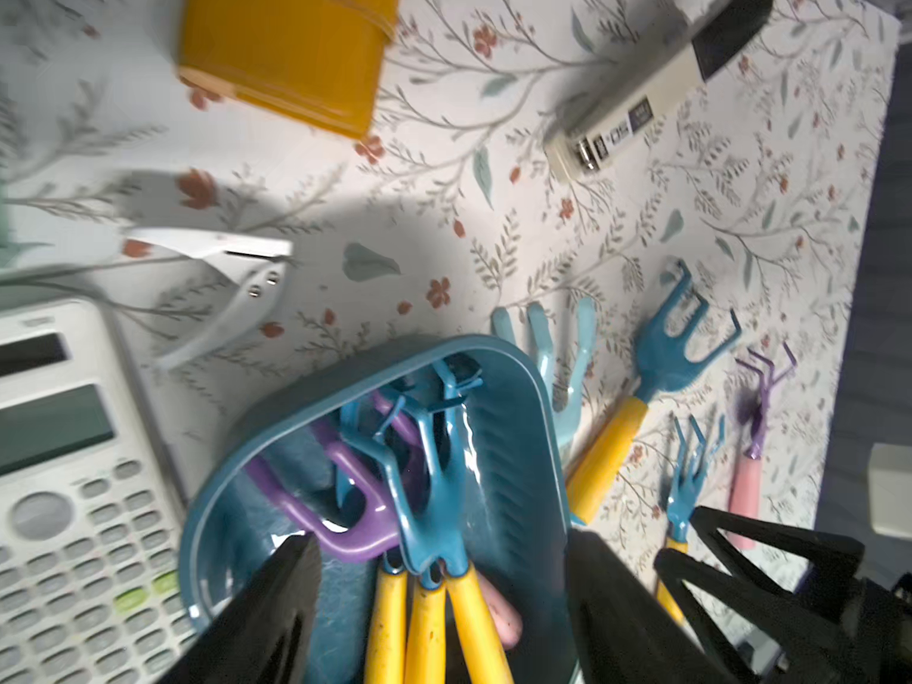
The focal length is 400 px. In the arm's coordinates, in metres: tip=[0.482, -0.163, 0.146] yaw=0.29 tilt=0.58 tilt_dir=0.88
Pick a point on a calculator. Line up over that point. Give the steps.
Calculator: pixel (21, 503)
Where the gripper would land: (316, 394)
Offset right in the image ≈ -0.110 m
Offset up in the image ≈ -0.018 m
Image right, in the arm's axes = (cos(yaw), sin(yaw)) = (cos(0.29), sin(0.29)) = (0.958, 0.286)
Image up, in the arm's axes = (-sin(yaw), cos(yaw)) = (-0.286, 0.958)
Move = offset right × image right + offset up × image up = -0.110 × (0.958, 0.286) + (-0.018) × (-0.286, 0.958) = (-0.100, -0.049) m
New position = tip + move = (0.482, -0.163) + (-0.100, -0.049) = (0.382, -0.212) m
Length of the move = √((-0.100)² + (-0.049)²) = 0.111 m
Lined up to begin with (within 0.02 m)? 0.111 ≥ 0.02, so no
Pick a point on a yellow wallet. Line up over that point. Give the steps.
Yellow wallet: pixel (288, 34)
Where the gripper would land: (316, 394)
Offset right in the image ≈ -0.008 m
Offset up in the image ≈ 0.147 m
Image right, in the arm's axes = (cos(yaw), sin(yaw)) = (cos(0.29), sin(0.29)) = (0.958, 0.286)
Image up, in the arm's axes = (-sin(yaw), cos(yaw)) = (-0.286, 0.958)
Move = offset right × image right + offset up × image up = -0.008 × (0.958, 0.286) + 0.147 × (-0.286, 0.958) = (-0.050, 0.139) m
New position = tip + move = (0.482, -0.163) + (-0.050, 0.139) = (0.432, -0.024) m
Length of the move = √((-0.050)² + 0.139²) = 0.148 m
Lined up to begin with (within 0.02 m)? 0.148 ≥ 0.02, so no
